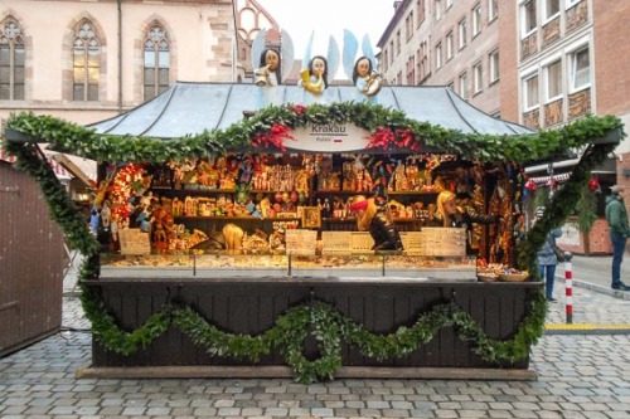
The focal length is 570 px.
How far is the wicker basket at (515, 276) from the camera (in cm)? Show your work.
Edge pixels: (498, 277), (528, 275)
True size ~ 30.6 cm
Apparent size = sqrt((528 - 498)**2 + (277 - 275)**2) = 30 px
Depth = focal length * true size / apparent size = 570 * 30.6 / 30 = 581.4 cm
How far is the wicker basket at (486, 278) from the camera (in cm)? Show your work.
Edge pixels: (476, 277), (498, 277)
True size ~ 22.3 cm
Apparent size = 498 - 476 = 22 px
Depth = focal length * true size / apparent size = 570 * 22.3 / 22 = 577.8 cm
